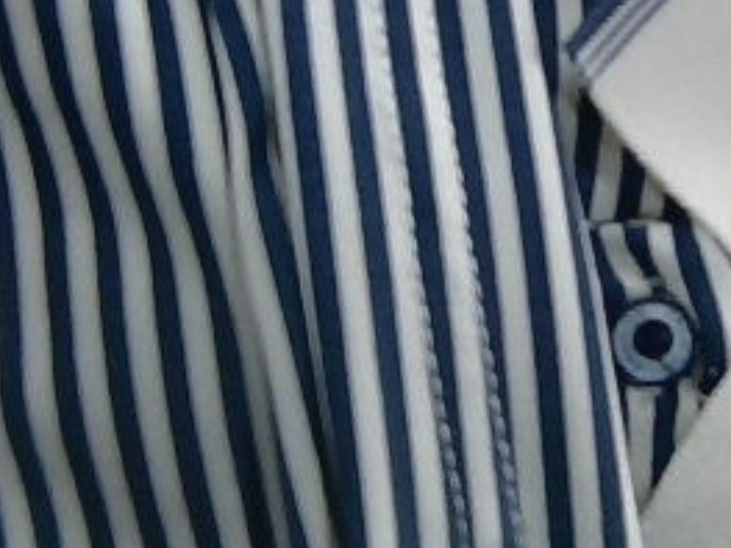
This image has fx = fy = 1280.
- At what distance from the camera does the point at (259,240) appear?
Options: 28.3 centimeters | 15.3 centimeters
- 15.3 centimeters
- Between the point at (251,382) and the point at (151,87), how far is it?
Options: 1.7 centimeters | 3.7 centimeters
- 3.7 centimeters
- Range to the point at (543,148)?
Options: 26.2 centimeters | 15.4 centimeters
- 15.4 centimeters
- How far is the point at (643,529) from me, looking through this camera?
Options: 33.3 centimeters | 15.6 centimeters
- 15.6 centimeters
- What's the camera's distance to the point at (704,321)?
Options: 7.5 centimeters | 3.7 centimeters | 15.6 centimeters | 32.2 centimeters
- 15.6 centimeters
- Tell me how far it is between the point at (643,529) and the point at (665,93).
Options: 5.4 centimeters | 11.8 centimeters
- 5.4 centimeters
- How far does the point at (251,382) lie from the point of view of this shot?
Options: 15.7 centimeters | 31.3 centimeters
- 15.7 centimeters
